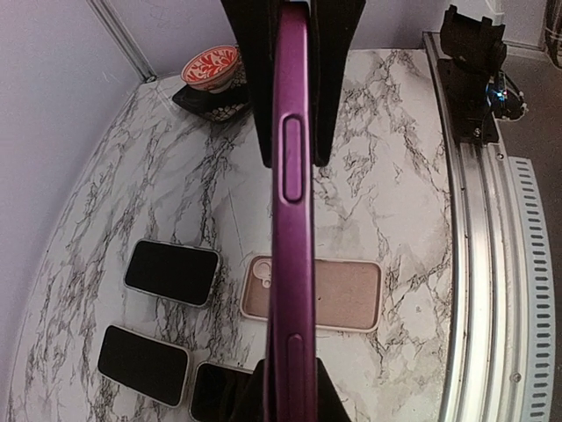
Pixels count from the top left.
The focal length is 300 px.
Where is the dark phone at (x=151, y=367) left-right relative to the gripper fingers, and how far in cm?
=> 16.5 centimetres to the left
how far ahead of the gripper tips is the dark phone at (x=151, y=367) along its axis
I need it in cm.
=> 13.8 centimetres
Distance between end-effector fingertips and the purple phone case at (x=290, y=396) in cm?
=> 5.0 centimetres
wrist cam: the dark phone at (x=151, y=367) above or below the jaws' center line, how far
I need it in cm.
=> 20.5 centimetres down
